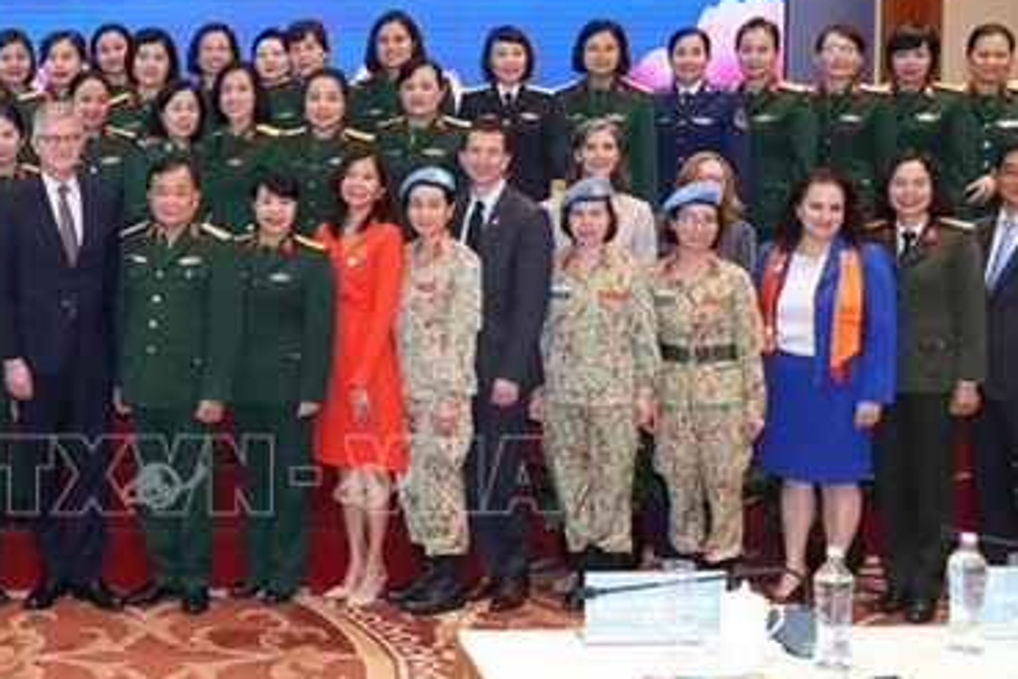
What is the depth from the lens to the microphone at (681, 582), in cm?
323.2
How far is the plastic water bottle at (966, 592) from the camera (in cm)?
321.5
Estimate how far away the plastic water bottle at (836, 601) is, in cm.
314.8
